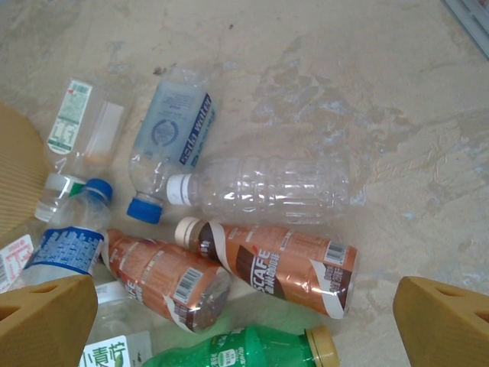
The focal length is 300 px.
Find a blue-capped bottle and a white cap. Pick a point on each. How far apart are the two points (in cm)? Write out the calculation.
Blue-capped bottle: at (70, 246), depth ~ 25.8 cm
White cap: at (177, 186), depth ~ 28.2 cm
Gap across the image ~ 10.1 cm
Depth gap = 28.2 - 25.8 = 2.4 cm
Total distance = sqrt(gap across the image**2 + depth gap**2) = sqrt(10.1**2 + 2.4**2) = 10.4 cm
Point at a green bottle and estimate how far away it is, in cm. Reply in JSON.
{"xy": [257, 345], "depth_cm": 22.8}
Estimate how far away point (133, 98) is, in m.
0.380
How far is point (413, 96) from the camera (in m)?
0.303
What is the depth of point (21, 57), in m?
0.447
